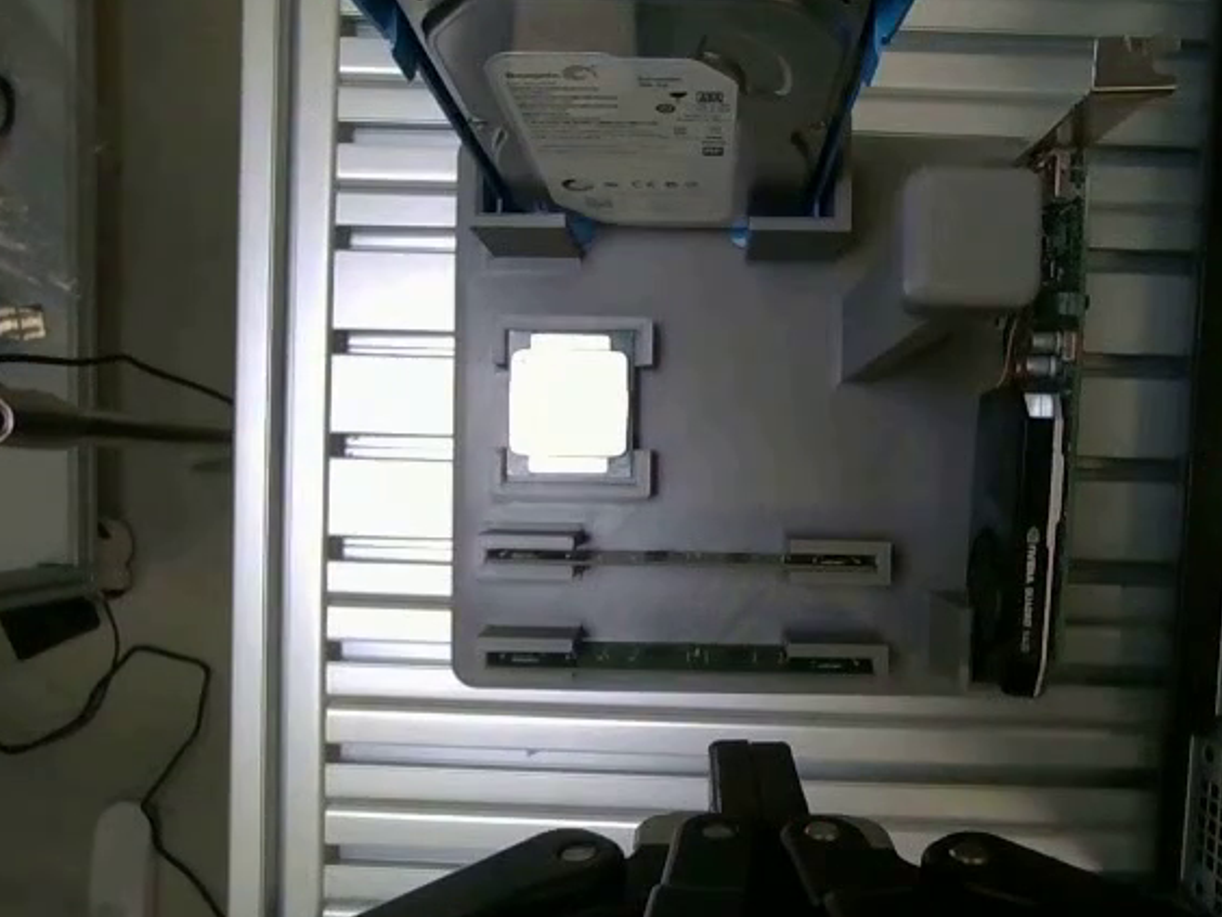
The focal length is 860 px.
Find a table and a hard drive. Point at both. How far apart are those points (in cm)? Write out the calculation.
Table: at (384, 742), depth ≈ 33.0 cm
Hard drive: at (635, 113), depth ≈ 22.2 cm
Gap in the image plane ≈ 21.9 cm
Depth gap = 33.0 - 22.2 = 10.8 cm
Straight-line distance = sqrt(gap in the image plane^2 + depth gap^2) = sqrt(21.9^2 + 10.8^2) = 24.4 cm
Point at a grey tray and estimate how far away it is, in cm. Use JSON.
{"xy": [731, 449], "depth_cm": 31.5}
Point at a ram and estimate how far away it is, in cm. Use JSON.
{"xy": [683, 657], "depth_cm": 31.8}
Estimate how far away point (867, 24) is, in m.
0.182
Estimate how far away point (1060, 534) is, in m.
0.241
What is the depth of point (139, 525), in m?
1.194
